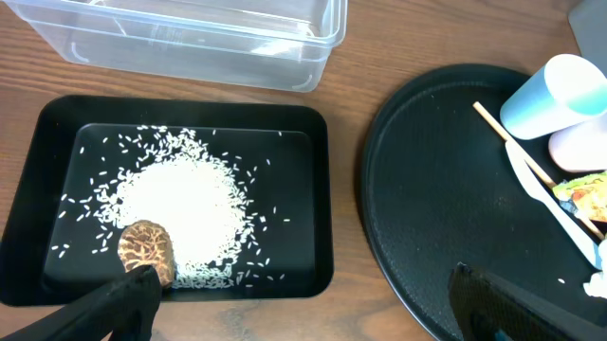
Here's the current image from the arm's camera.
Query: From the camera's view, to sweep the light-blue cup away from the gripper, do you sweep to the right?
Result: yes
Query: From the camera's point of view, which way should the gripper move to reach the light-blue cup, right or left?
Result: right
